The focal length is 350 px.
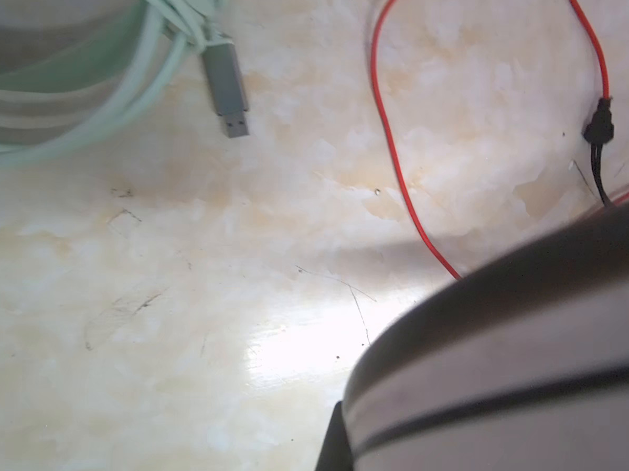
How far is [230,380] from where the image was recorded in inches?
8.95

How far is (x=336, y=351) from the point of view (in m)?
0.23

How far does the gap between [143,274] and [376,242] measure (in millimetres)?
135

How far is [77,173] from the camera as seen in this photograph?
0.666 ft

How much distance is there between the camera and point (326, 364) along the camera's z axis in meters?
0.23

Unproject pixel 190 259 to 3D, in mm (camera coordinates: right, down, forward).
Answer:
(-69, 12, 214)

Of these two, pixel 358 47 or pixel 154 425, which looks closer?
pixel 358 47

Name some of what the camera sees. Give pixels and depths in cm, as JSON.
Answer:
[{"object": "mint-green headphones", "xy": [17, 85], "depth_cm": 16.5}]

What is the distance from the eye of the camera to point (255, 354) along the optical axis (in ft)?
0.74

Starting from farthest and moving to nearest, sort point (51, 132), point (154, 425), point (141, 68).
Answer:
1. point (154, 425)
2. point (51, 132)
3. point (141, 68)

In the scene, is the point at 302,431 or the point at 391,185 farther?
the point at 302,431

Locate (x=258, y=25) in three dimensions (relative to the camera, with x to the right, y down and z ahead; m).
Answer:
(-0.030, -0.109, 0.197)

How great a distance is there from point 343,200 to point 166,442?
17.2cm

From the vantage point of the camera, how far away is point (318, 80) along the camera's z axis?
8.04 inches

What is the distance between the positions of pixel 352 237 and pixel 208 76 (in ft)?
0.38

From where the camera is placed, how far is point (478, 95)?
0.21 m

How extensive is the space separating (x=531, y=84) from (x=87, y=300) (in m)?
0.30

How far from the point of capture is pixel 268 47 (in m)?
0.20
